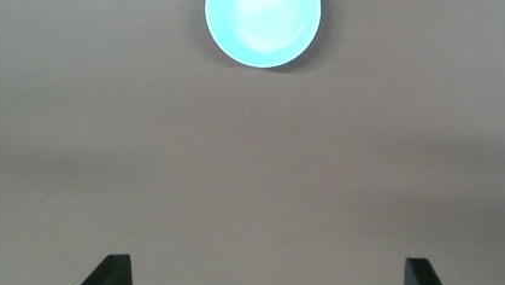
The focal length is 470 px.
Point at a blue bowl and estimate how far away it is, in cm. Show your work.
Position in the image: (264, 7)
Endpoints: (204, 9), (321, 9)
Size in the image = 321 - 204 = 117 px
Actual size ≈ 12.5 cm
Depth = focal length · actual size / size in the image = 470 · 12.5 / 117 = 50.2 cm
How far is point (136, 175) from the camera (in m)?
0.557
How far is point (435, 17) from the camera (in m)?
0.525
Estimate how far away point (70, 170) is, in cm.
55.8
